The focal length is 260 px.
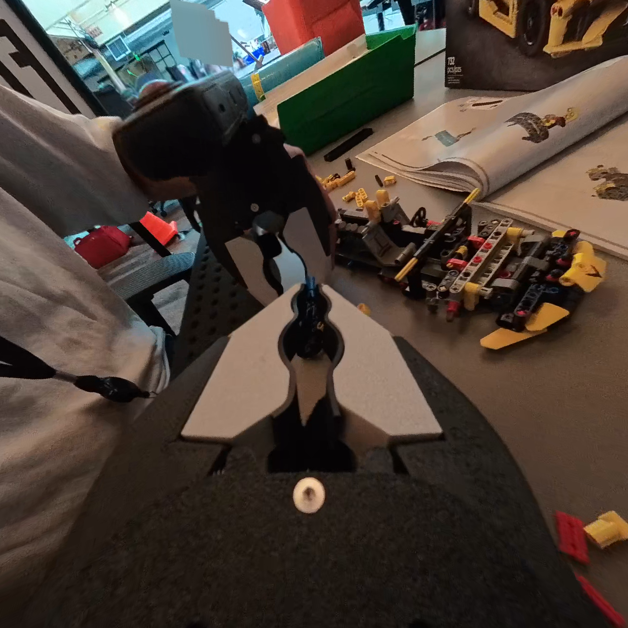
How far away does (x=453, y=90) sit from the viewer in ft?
1.580

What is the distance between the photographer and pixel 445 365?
0.183 m

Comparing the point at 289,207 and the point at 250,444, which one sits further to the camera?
the point at 289,207

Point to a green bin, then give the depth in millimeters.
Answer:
(346,88), 484 millimeters

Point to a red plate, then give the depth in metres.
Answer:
[570,540], 0.114 metres

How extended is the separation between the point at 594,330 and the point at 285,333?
195 millimetres

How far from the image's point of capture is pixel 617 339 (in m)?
0.155

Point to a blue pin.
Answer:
(310, 282)

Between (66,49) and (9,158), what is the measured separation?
659.5 cm

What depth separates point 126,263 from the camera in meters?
2.614

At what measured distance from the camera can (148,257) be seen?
250.5 centimetres

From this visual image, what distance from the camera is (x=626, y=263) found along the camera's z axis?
0.594 ft

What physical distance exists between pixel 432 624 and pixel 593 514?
144mm

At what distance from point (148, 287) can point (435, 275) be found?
484 mm

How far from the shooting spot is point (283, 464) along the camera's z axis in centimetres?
17.9

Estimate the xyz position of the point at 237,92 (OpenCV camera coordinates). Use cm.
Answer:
(-4.6, -13.3, 15.8)

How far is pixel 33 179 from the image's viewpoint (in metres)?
0.273

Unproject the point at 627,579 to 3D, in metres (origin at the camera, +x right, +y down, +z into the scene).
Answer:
(0.125, 0.106, 0.105)

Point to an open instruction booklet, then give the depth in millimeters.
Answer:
[509,136], 257 millimeters

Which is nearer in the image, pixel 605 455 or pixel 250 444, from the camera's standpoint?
pixel 250 444

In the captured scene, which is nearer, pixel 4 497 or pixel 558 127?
pixel 4 497
